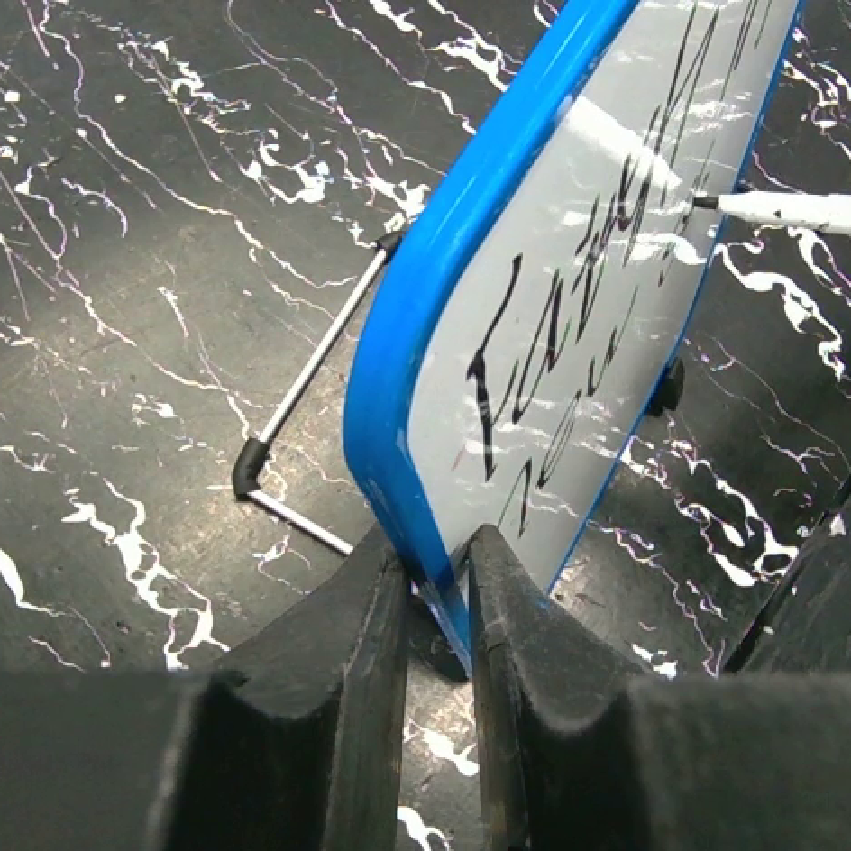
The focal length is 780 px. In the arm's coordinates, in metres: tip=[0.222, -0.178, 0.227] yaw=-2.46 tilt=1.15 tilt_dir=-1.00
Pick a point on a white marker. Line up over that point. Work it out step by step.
White marker: pixel (837, 215)
Where the gripper would land: (436, 533)
Error right in the picture ≈ 0.113 m
Error up in the picture ≈ 0.092 m
Picture right, in the arm's axes = (cos(yaw), sin(yaw)) = (cos(-2.46), sin(-2.46)) = (-0.777, -0.630)
Picture up, in the arm's axes = (-sin(yaw), cos(yaw)) = (0.630, -0.777)
Move = error right * picture right + error up * picture up = 0.113 * (-0.777, -0.630) + 0.092 * (0.630, -0.777) = (-0.030, -0.143) m
Goal = tip + move = (0.222, -0.178) + (-0.030, -0.143) = (0.192, -0.321) m
Length of the move = sqrt((-0.030)^2 + (-0.143)^2) = 0.146 m
Lined up to begin with (within 0.02 m)? 0.146 >= 0.02, so no
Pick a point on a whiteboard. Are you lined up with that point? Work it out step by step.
Whiteboard: pixel (545, 274)
Where the gripper would land: (436, 533)
Error right in the picture ≈ 0.002 m
Error up in the picture ≈ 0.028 m
Picture right, in the arm's axes = (cos(yaw), sin(yaw)) = (cos(-2.46), sin(-2.46)) = (-0.777, -0.630)
Picture up, in the arm's axes = (-sin(yaw), cos(yaw)) = (0.630, -0.777)
Move = error right * picture right + error up * picture up = 0.002 * (-0.777, -0.630) + 0.028 * (0.630, -0.777) = (0.016, -0.023) m
Goal = tip + move = (0.222, -0.178) + (0.016, -0.023) = (0.238, -0.201) m
Length of the move = sqrt(0.016^2 + (-0.023)^2) = 0.028 m
Lined up (within 0.02 m)? 0.028 >= 0.02, so no
